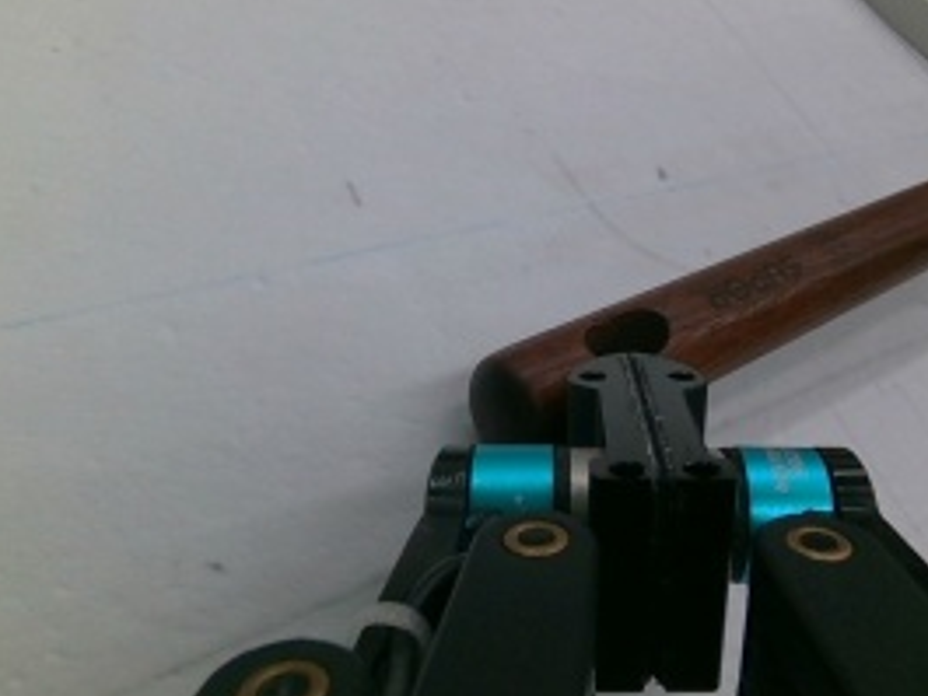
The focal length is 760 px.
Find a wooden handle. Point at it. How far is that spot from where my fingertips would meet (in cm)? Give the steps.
Where the fingertips would meet: pixel (621, 438), depth ≈ 11.4 cm
Wooden handle: pixel (730, 309), depth ≈ 11.3 cm
Ahead = object depth - fingertip depth = 11.3 - 11.4 = -0.1 cm
Right of the fingertips ≈ 1.6 cm
Down from the fingertips ≈ -1.9 cm
Distance = √(ahead² + right² + down²) = √((-0.1)² + 1.6² + (-1.9)²) = 2.5 cm
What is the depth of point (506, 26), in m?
0.17
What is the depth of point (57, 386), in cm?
9.7
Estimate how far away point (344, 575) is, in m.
0.10
